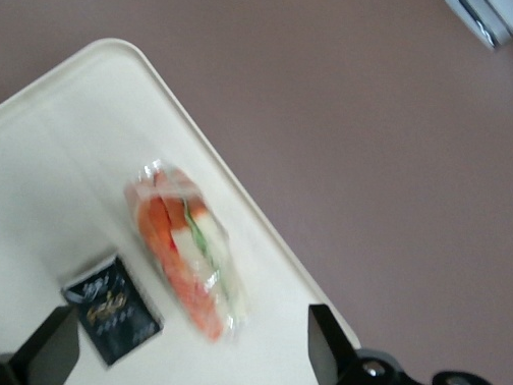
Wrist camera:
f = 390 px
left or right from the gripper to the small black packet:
left
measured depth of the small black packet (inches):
12
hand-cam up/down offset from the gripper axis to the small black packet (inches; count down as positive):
3
